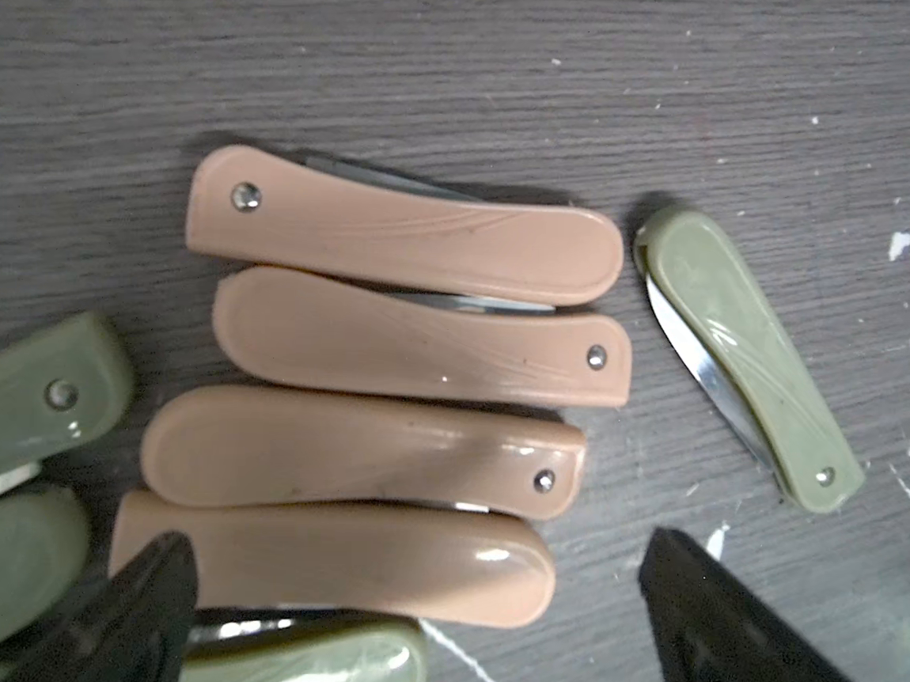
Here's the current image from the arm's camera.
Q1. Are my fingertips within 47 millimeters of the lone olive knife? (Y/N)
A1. N

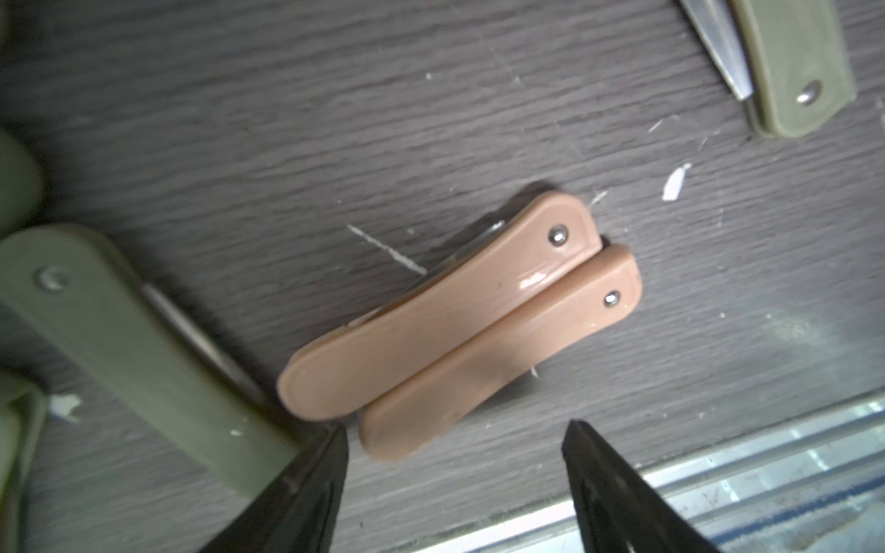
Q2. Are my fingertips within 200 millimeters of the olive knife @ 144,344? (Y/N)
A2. Y

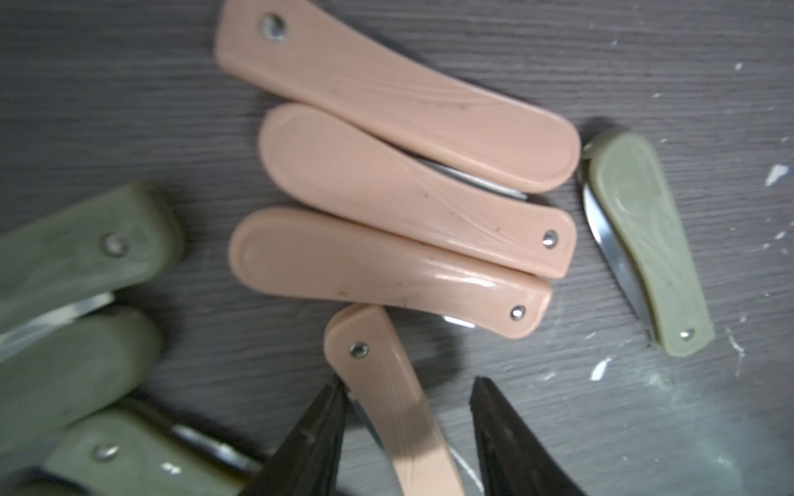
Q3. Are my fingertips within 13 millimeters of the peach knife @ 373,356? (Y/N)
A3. N

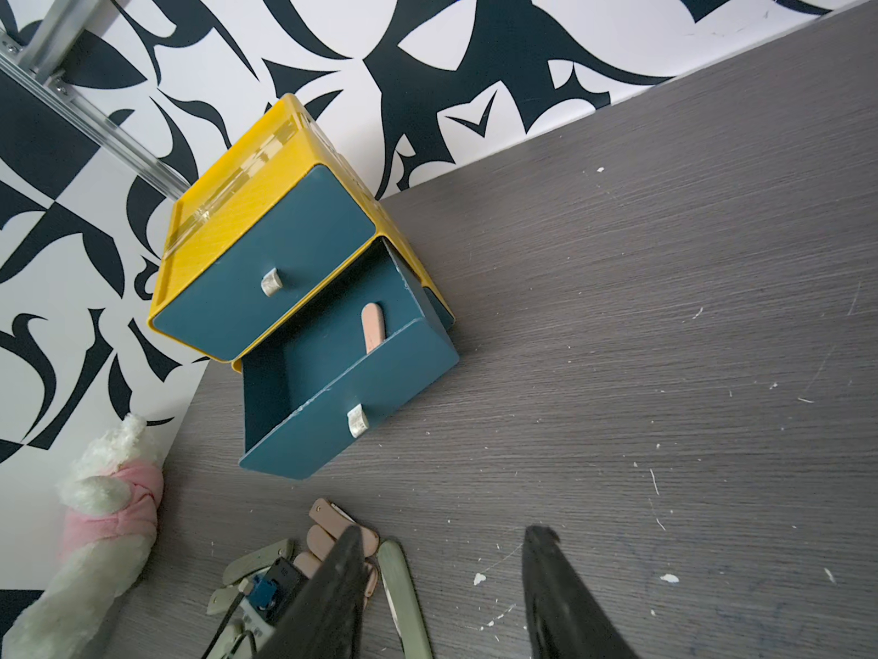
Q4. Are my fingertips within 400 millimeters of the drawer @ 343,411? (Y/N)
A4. Y

